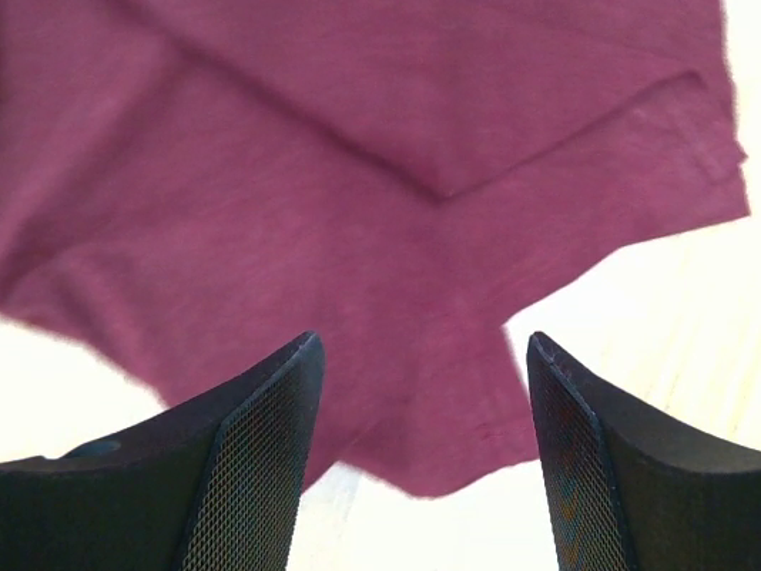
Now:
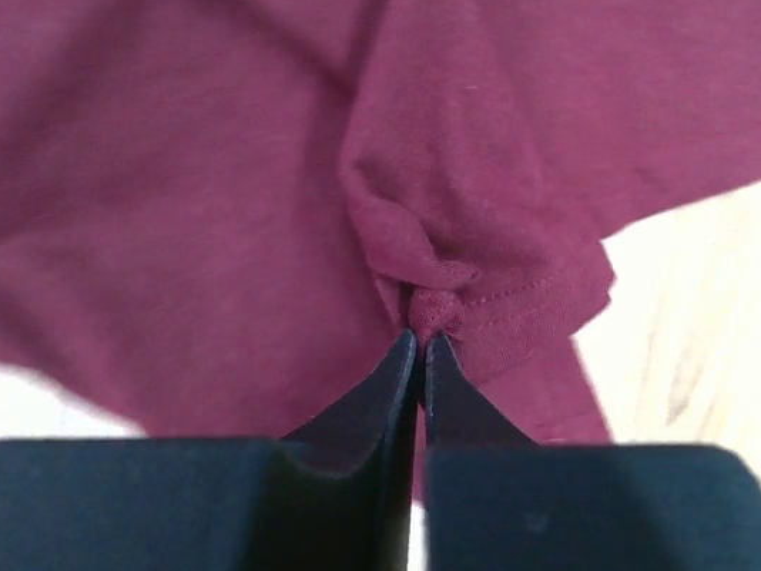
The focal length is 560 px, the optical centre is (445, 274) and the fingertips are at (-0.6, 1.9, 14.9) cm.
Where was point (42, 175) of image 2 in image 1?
[97, 205]
